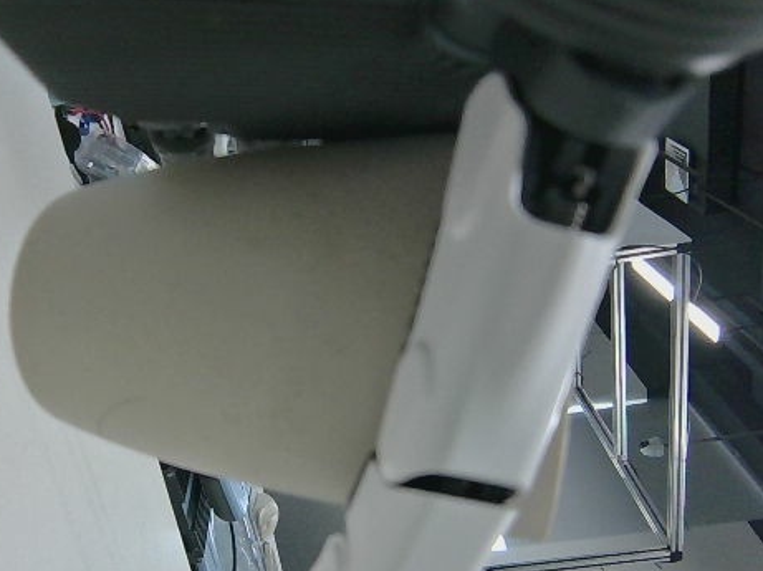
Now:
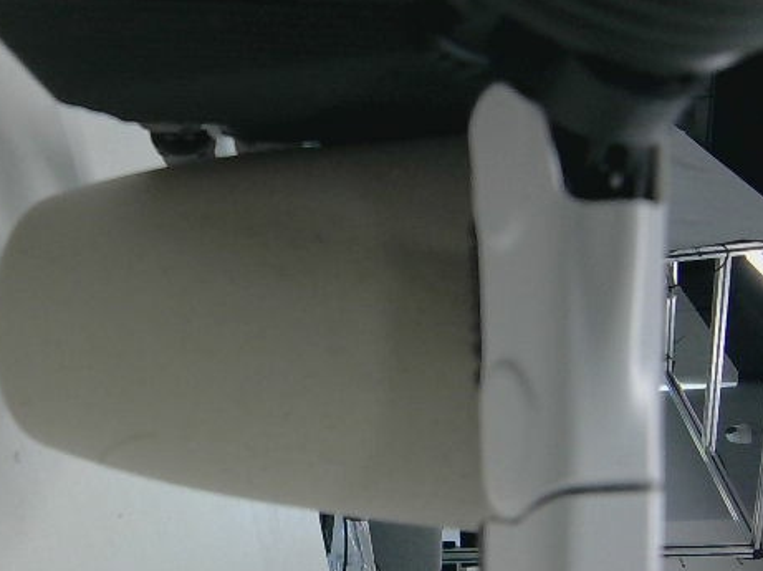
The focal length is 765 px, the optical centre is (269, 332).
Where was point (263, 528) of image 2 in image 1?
[75, 501]
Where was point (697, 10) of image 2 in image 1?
on the gripper
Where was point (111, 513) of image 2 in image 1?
out of view
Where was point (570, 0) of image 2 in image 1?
on the gripper
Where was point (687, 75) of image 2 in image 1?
on the gripper
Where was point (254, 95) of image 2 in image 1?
on the gripper
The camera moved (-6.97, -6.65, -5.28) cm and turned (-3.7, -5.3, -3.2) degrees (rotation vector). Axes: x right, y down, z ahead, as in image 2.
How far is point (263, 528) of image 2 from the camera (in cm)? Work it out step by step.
Match in image 1: (75, 501)
Lens distortion: small
Without the rotation = (75, 501) rotated by (3.7, 5.3, 3.2) degrees = (143, 438)
Disparity in x = 143 - 263 = -120 px
Pixels from centre = 143 - 269 = -126 px
Depth = (focal length * move right - pixels from centre * move ahead) / disparity = (765 * (-6.97) - (-126) * (-5.28)) / (-120) = (-5332.05 - 665.28) / (-120) = -5997.33 / (-120) = 50.0 cm
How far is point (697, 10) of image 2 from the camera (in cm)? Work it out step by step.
Match in image 1: it moves with the camera, so can't triangulate
Estimated depth ≈ 5.7 cm
